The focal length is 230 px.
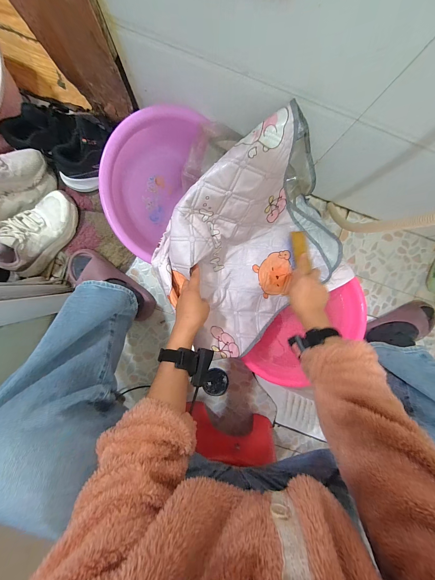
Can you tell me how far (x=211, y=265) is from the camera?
56.0cm

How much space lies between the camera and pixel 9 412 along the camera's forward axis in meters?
0.272

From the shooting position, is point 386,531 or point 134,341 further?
point 134,341

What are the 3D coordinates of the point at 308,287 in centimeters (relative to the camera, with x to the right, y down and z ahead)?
(19.6, -0.5, 49.4)

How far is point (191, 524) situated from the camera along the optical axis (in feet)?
0.727

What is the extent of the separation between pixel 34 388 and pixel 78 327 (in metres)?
0.122

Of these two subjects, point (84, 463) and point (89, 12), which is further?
point (89, 12)

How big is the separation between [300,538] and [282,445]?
0.616 metres

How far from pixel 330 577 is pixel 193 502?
13.0 cm

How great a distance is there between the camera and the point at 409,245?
28.81 inches

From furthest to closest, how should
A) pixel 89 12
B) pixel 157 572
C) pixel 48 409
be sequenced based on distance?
pixel 89 12
pixel 48 409
pixel 157 572

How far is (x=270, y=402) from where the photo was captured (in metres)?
0.734

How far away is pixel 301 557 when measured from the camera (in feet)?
0.624

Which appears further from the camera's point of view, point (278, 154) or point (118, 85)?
point (118, 85)

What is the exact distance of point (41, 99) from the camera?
64.5cm

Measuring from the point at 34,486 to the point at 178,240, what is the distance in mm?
409

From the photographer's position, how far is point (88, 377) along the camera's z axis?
0.372 meters

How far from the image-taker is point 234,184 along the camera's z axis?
0.450 meters

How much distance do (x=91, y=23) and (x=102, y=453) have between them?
2.065 ft

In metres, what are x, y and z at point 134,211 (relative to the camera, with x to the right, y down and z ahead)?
(-0.212, -0.201, 0.589)

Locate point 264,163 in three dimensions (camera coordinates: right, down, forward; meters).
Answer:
(0.088, -0.236, 0.430)

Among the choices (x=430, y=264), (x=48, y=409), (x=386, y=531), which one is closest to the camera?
(x=386, y=531)

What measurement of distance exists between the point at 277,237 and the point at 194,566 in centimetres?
57.1
